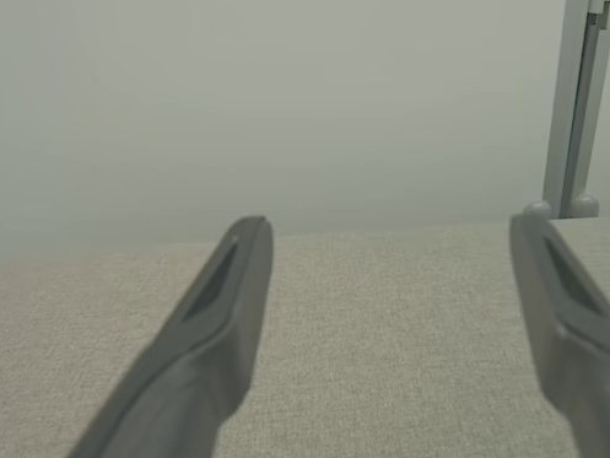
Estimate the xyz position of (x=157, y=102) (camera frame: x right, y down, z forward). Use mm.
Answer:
(-166, -148, 720)

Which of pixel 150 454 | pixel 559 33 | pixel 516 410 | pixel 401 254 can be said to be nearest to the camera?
pixel 150 454

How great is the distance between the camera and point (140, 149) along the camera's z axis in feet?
2.453

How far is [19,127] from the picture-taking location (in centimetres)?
73.6

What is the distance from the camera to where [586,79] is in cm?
70.6

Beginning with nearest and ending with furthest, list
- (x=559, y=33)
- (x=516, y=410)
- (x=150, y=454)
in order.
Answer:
(x=150, y=454) → (x=516, y=410) → (x=559, y=33)

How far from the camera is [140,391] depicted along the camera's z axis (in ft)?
0.262

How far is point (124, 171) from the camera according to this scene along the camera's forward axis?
2.498 feet

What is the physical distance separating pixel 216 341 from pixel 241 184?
0.687 metres

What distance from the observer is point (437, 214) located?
78.3 centimetres

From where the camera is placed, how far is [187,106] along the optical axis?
0.722 m

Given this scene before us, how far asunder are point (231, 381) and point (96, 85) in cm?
68.7

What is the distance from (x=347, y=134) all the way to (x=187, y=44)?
0.210m

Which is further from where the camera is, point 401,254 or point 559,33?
point 559,33

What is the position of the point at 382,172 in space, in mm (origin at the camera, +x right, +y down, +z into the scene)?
(101, -73, 757)

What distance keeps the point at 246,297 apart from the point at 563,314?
0.155ft

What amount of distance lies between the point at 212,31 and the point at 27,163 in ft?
0.899

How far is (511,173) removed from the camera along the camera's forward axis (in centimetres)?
75.6

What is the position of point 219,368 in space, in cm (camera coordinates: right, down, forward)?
(-1.1, 1.9, 8.8)

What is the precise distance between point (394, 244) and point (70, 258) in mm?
254

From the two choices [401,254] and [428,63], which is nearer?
[401,254]

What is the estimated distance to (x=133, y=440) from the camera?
0.243 feet

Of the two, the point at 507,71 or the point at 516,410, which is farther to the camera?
the point at 507,71
